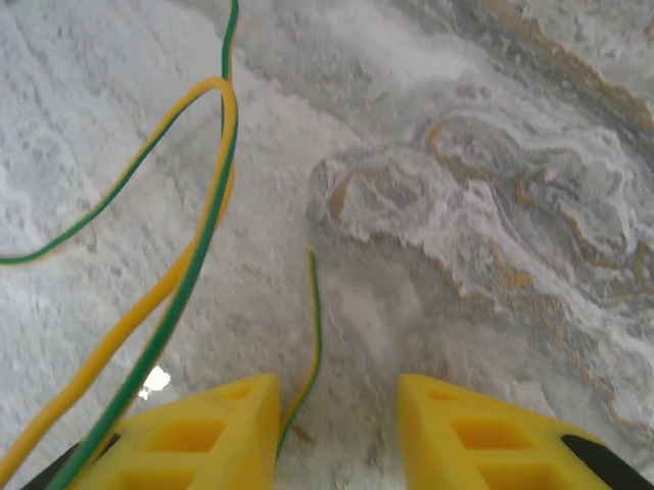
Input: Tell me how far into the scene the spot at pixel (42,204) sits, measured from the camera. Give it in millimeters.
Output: 95 mm
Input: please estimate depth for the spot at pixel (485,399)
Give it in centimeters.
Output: 7.6 cm
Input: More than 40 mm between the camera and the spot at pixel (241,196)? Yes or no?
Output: Yes
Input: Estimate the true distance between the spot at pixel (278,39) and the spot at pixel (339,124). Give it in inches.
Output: 1.0 in
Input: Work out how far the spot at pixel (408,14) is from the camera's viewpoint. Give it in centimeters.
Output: 9.2 cm
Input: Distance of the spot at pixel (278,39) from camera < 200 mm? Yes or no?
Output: Yes
